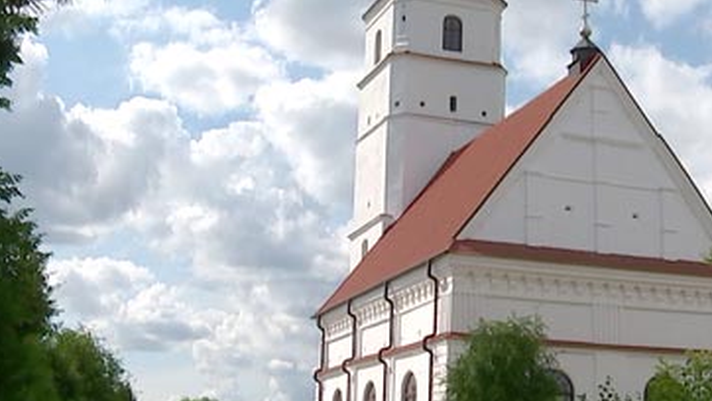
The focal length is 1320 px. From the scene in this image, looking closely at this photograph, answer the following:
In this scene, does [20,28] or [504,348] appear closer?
[20,28]

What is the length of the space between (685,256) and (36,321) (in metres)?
17.2

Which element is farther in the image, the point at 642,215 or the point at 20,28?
the point at 642,215

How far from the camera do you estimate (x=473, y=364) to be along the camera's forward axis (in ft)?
93.6

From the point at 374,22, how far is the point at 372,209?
22.9 ft

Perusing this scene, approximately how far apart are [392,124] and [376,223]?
3409mm

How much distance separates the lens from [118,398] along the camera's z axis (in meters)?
45.9

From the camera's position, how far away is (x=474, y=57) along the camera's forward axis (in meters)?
45.3

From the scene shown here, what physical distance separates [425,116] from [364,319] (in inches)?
306

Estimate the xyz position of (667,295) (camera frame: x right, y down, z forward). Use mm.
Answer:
(8066, 2470, 33809)

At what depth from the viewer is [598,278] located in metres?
33.2

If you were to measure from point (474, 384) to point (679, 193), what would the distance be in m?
9.87

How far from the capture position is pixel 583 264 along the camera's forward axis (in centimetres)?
3305

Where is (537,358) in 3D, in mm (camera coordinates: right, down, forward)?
(4059, 3531, 29318)

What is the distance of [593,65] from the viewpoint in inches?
1379

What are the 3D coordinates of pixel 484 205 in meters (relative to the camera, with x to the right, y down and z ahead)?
(3.26, 0.12, 33.30)

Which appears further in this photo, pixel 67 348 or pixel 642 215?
pixel 67 348

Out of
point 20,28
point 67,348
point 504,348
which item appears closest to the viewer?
point 20,28

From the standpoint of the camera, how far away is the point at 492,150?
1512 inches

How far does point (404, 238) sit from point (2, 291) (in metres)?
19.4

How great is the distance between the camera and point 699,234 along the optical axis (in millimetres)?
34978

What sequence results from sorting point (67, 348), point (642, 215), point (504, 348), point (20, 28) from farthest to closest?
point (67, 348), point (642, 215), point (504, 348), point (20, 28)

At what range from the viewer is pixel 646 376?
33.2 m
